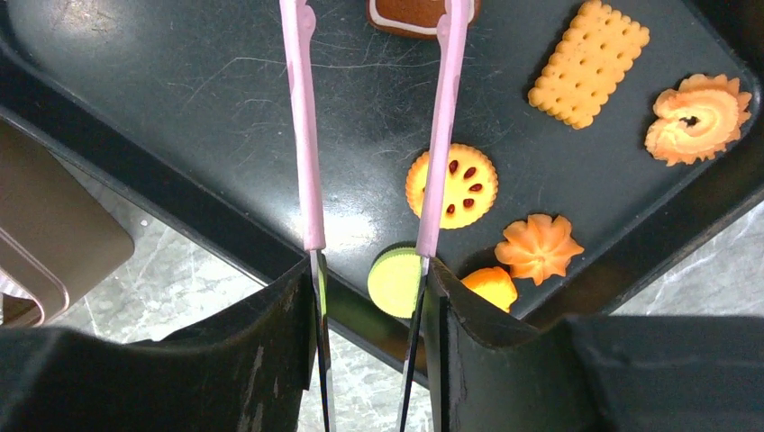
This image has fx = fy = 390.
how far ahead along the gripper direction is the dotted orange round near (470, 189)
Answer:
5.6 cm.
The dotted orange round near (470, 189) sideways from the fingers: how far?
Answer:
Right: 4.7 cm.
